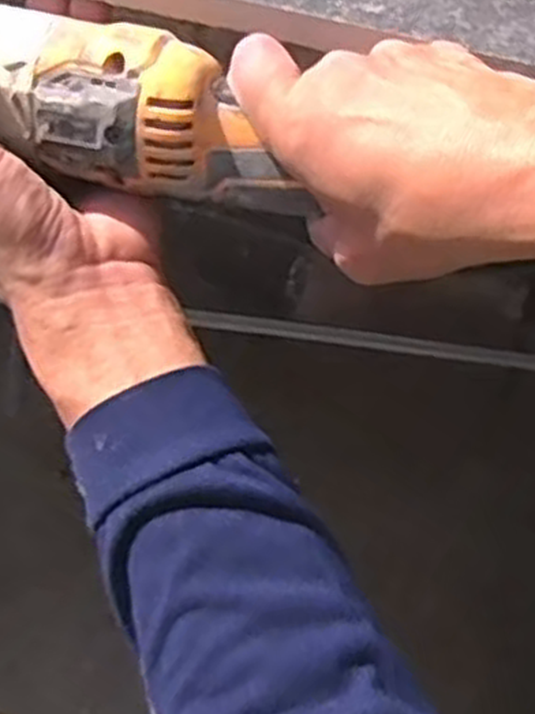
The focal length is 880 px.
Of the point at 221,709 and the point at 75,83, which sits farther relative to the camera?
the point at 75,83

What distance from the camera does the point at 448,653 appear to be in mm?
1020

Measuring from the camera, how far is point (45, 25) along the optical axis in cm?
36.9

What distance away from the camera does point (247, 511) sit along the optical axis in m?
0.334

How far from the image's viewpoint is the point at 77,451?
1.153 ft

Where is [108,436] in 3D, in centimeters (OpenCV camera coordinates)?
(-5.8, 2.9, 34.2)

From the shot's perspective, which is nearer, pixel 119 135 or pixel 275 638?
pixel 275 638

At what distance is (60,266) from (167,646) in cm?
14.9

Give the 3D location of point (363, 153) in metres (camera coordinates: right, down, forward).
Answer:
(0.035, -0.073, 0.310)

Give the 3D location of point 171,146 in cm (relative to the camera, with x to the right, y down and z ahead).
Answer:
(-3.7, -8.4, 35.4)

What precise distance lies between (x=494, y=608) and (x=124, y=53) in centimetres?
89.4

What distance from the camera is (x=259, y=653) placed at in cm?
30.9

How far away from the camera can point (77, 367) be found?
355 mm

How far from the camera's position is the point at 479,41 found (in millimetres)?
349

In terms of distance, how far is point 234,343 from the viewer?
1.126 meters

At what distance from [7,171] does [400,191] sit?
0.503 ft

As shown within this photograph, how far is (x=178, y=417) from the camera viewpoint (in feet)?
1.139

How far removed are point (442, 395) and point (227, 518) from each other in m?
0.845

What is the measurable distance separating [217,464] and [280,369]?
31.11 inches

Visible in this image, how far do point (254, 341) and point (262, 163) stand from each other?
77.3 centimetres
